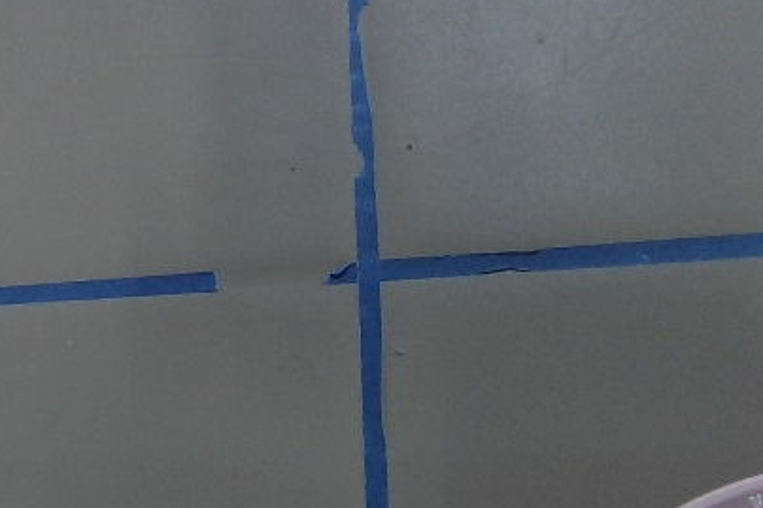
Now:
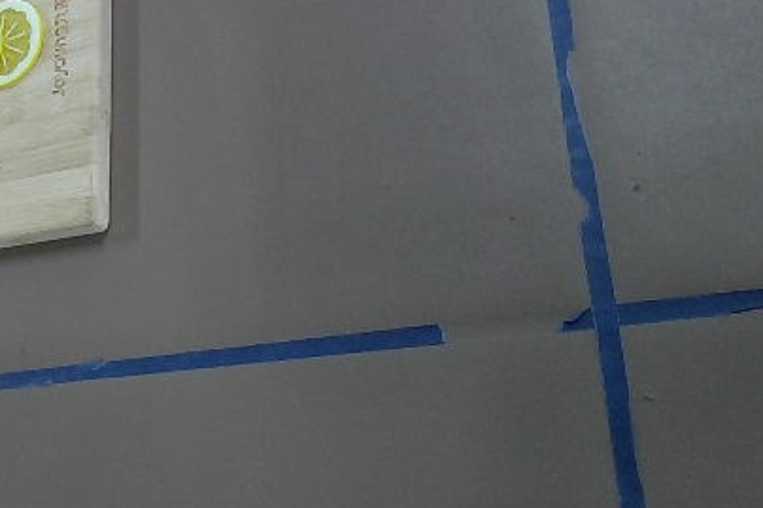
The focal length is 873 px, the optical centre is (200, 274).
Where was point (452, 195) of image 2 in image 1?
[239, 143]
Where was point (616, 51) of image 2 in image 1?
[405, 10]
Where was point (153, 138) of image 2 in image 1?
out of view
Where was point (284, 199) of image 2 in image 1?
[78, 137]
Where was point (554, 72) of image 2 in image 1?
[346, 26]
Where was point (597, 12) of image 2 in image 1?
out of view
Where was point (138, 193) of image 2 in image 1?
out of view
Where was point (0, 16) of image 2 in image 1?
out of view
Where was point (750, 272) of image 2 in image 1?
[503, 235]
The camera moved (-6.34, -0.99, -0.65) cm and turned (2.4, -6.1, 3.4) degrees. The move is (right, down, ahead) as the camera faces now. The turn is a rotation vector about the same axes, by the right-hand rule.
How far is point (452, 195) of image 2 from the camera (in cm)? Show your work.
Match in image 1: (239, 143)
Lens distortion: small
Corrected for the turn = (239, 143) rotated by (-2.4, 6.1, -3.4) degrees = (326, 174)
Disparity in x = 326 - 452 = -126 px
Pixels from centre = 326 - 200 = 126 px
Depth = (focal length · move right - pixels from centre · move ahead) / disparity = (873 · (-6.34) - 126 · (-0.65)) / (-126) = (-5534.82 - (-81.9)) / (-126) = -5452.92 / (-126) = 43.3 cm
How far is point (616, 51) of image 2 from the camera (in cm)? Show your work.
Match in image 1: (405, 10)
Lens distortion: small
Corrected for the turn = (405, 10) rotated by (-2.4, 6.1, -3.4) degrees = (487, 27)
Disparity in x = 487 - 616 = -129 px
Pixels from centre = 487 - 200 = 287 px
Depth = (focal length · move right - pixels from centre · move ahead) / disparity = (873 · (-6.34) - 287 · (-0.65)) / (-129) = (-5534.82 - (-186.55)) / (-129) = -5348.27 / (-129) = 41.5 cm
